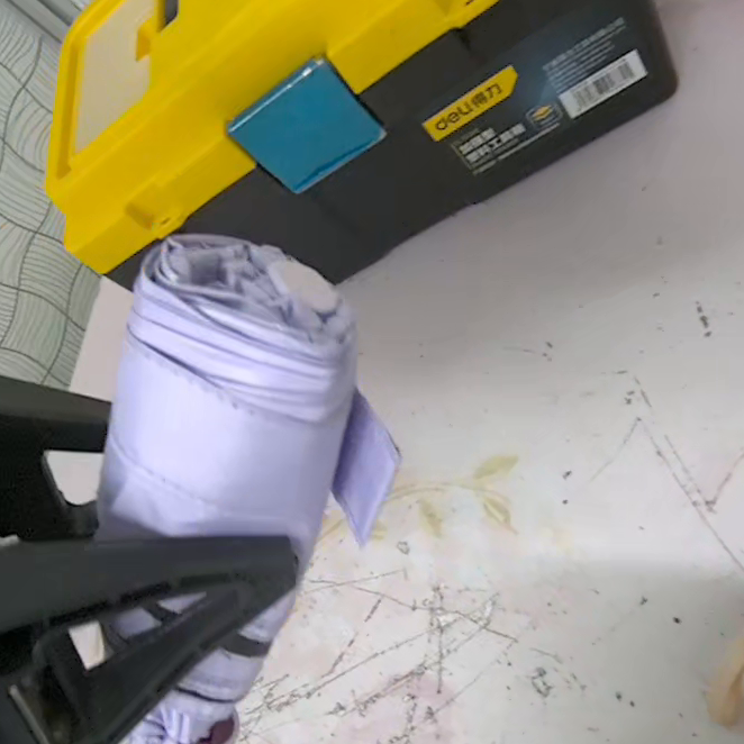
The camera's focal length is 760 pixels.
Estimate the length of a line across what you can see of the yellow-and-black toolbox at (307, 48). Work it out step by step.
Physical size ≈ 37.0 cm
Edge pixels: (63, 48), (667, 48)
Size in the image = 667 - 63 = 604 px
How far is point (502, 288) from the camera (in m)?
0.455
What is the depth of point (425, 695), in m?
0.412
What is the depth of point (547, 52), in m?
0.381
